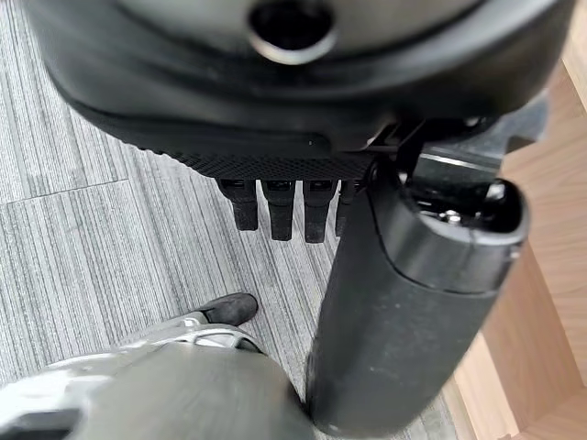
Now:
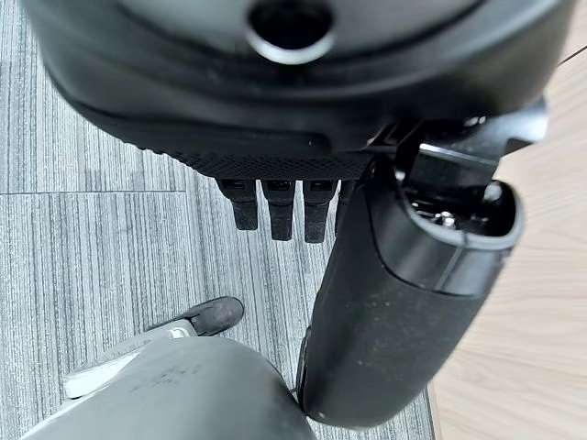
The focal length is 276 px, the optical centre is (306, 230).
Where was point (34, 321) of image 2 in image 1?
[6, 328]
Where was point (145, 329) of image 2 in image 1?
[113, 319]
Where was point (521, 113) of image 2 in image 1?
moved
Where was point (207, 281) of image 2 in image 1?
[169, 264]
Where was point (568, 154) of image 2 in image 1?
hidden
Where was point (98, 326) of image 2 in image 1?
[68, 323]
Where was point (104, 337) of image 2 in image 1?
[75, 333]
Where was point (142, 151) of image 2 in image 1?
[78, 148]
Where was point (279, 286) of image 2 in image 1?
[243, 254]
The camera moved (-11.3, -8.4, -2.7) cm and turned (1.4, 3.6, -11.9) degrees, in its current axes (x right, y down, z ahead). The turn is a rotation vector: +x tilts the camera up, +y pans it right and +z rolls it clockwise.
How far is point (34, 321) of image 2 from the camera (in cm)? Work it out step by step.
In image 1: (6, 328)
Lens distortion: too large to triangulate
Depth by eye ≈ 45.4 cm
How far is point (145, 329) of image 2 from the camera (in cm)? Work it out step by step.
In image 1: (113, 319)
Lens distortion: small
Corrected for the turn = (113, 319) rotated by (-1.4, -3.6, 11.9) degrees = (69, 285)
Shift in x = 69 - 145 = -76 px
Pixels from centre = 69 - 306 = -237 px
Depth = (focal length * move right - pixels from centre * move ahead) / shift = (276 * (-11.3) - (-237) * (-2.7)) / (-76) = (-3118.8 - 639.9) / (-76) = -3758.7 / (-76) = 49.5 cm
